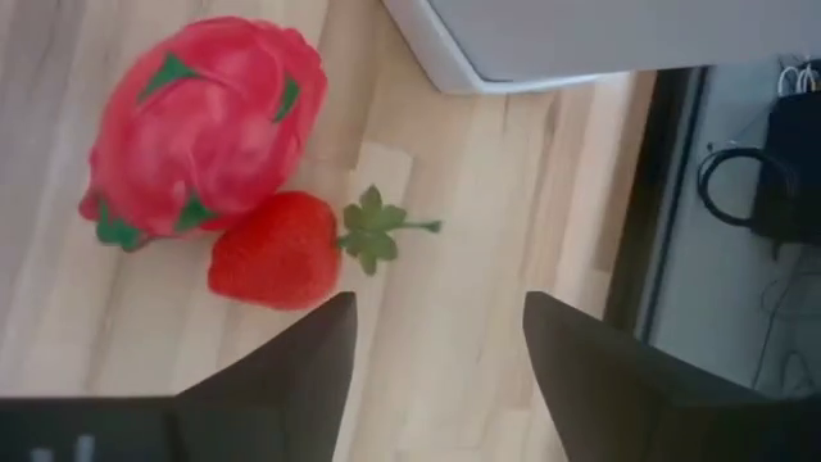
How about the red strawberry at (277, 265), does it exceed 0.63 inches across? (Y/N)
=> Y
